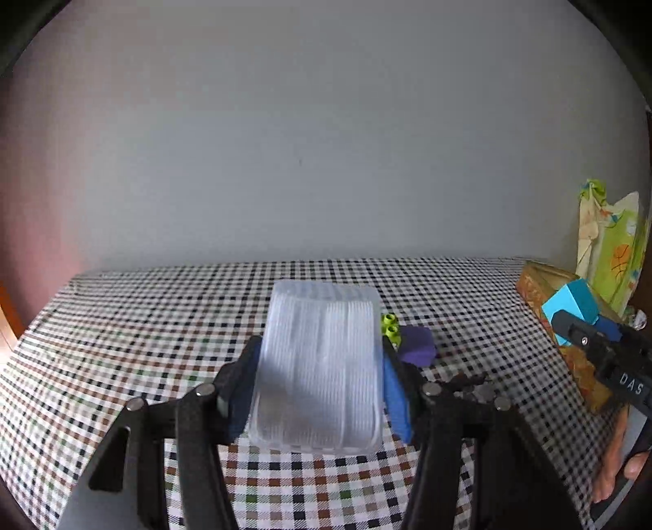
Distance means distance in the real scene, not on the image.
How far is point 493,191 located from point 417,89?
250 mm

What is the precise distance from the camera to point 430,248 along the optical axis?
1.401ft

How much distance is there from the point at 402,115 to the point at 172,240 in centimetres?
40.9

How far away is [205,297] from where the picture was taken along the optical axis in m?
0.296

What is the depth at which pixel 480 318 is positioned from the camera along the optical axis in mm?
277

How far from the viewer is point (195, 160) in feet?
0.986

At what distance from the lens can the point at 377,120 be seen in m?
0.310

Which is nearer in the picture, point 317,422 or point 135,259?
point 317,422

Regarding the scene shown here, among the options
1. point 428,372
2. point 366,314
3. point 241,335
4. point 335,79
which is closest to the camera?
point 366,314

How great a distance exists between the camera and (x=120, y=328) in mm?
224

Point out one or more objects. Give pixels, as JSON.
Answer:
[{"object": "clear case", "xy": [320, 367]}]

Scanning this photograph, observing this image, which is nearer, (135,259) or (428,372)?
(428,372)

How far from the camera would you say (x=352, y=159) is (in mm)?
335

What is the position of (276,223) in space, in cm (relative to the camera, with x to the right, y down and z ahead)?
(-6.5, -8.0, 36.7)

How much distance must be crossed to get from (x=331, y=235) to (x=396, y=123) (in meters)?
0.206

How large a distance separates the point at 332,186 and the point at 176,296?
0.268 meters

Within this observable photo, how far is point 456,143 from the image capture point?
1.103 ft

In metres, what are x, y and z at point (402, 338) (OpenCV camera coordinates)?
(0.078, 0.058, 0.220)
